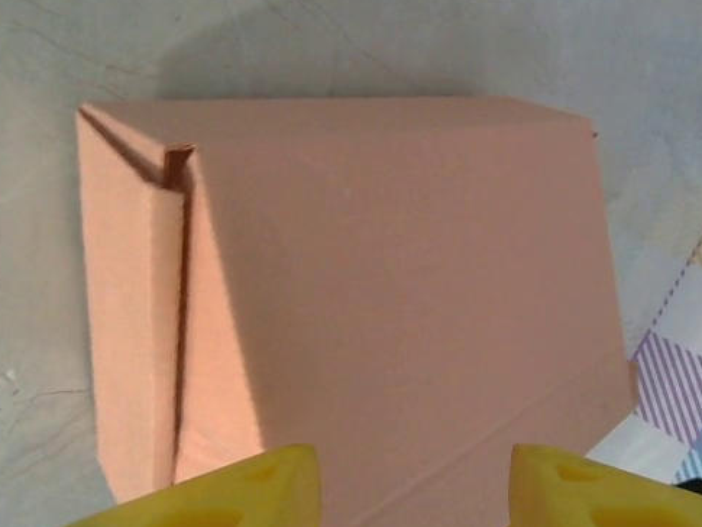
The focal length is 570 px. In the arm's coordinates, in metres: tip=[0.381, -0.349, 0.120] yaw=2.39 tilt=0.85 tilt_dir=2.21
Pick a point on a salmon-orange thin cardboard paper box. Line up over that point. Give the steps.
Salmon-orange thin cardboard paper box: pixel (371, 280)
Spot straight below the gripper: (304, 389)
Error right in the picture: about 0.025 m
Error up in the picture: about 0.010 m
Picture right, in the arm's axes = (cos(yaw), sin(yaw)) = (cos(2.39), sin(2.39)) = (-0.731, 0.683)
Picture up, in the arm's axes = (-sin(yaw), cos(yaw)) = (-0.683, -0.731)
Move = error right * picture right + error up * picture up = 0.025 * (-0.731, 0.683) + 0.010 * (-0.683, -0.731) = (-0.025, 0.010) m
Goal = tip + move = (0.381, -0.349) + (-0.025, 0.010) = (0.356, -0.339) m
Length of the move = sqrt((-0.025)^2 + 0.010^2) = 0.027 m
Lined up already (within 0.02 m)? 0.027 >= 0.02, so no
